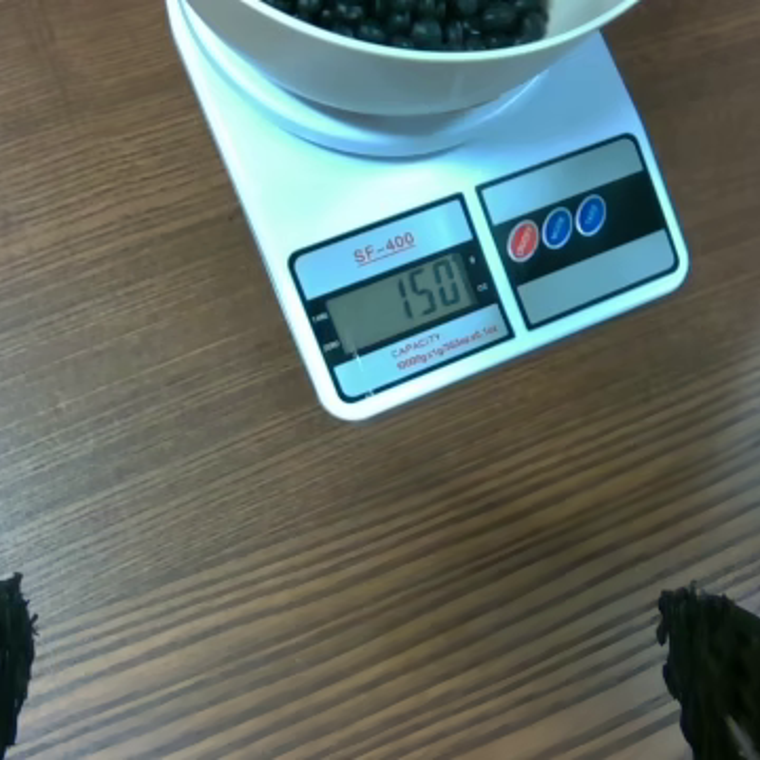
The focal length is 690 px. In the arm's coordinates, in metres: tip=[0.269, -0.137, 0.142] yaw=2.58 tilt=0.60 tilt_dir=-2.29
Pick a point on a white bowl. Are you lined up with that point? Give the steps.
White bowl: at (366, 77)
Going straight down, the gripper lands at: (314, 531)
Gap right in the image ≈ 0.006 m
Gap up in the image ≈ 0.120 m
Image right, in the arm's axes = (cos(yaw), sin(yaw)) = (cos(2.58), sin(2.58)) = (-0.846, 0.533)
Image up, in the arm's axes = (-sin(yaw), cos(yaw)) = (-0.533, -0.846)
Move = gap right · image right + gap up · image up = 0.006 · (-0.846, 0.533) + 0.120 · (-0.533, -0.846) = (-0.069, -0.098) m
New position = tip + move = (0.269, -0.137) + (-0.069, -0.098) = (0.200, -0.235) m
Distance to move = √((-0.069)² + (-0.098)²) = 0.120 m
Lined up (within 0.02 m)? 0.120 ≥ 0.02, so no
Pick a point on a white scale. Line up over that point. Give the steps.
White scale: at (463, 252)
Going straight down, the gripper lands at: (314, 531)
Gap right in the image ≈ 0.050 m
Gap up in the image ≈ 0.099 m
Image right, in the arm's axes = (cos(yaw), sin(yaw)) = (cos(2.58), sin(2.58)) = (-0.846, 0.533)
Image up, in the arm's axes = (-sin(yaw), cos(yaw)) = (-0.533, -0.846)
Move = gap right · image right + gap up · image up = 0.050 · (-0.846, 0.533) + 0.099 · (-0.533, -0.846) = (-0.095, -0.057) m
New position = tip + move = (0.269, -0.137) + (-0.095, -0.057) = (0.174, -0.194) m
Distance to move = √((-0.095)² + (-0.057)²) = 0.111 m
Lined up before moving (within 0.02 m)? 0.111 ≥ 0.02, so no
